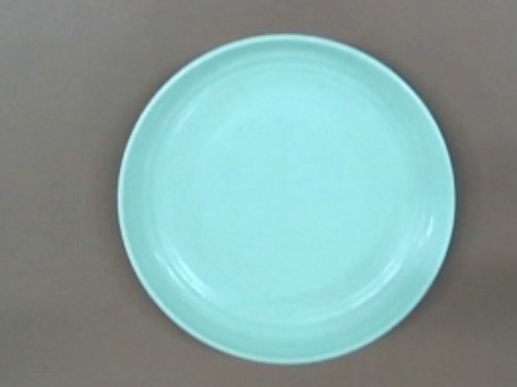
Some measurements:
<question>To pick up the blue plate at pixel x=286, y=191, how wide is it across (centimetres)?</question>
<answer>about 19.7 centimetres</answer>
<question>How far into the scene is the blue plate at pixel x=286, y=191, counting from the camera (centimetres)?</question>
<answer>about 46.7 centimetres</answer>
